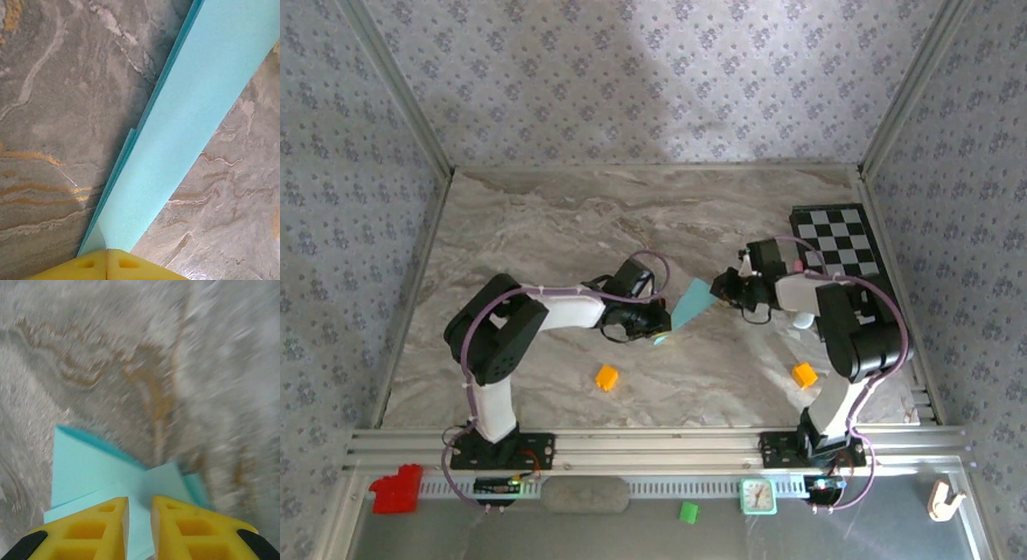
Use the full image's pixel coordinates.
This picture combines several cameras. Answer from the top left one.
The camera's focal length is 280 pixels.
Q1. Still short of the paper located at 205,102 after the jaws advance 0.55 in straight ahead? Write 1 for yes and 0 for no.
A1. 1

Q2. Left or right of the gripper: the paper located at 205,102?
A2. right

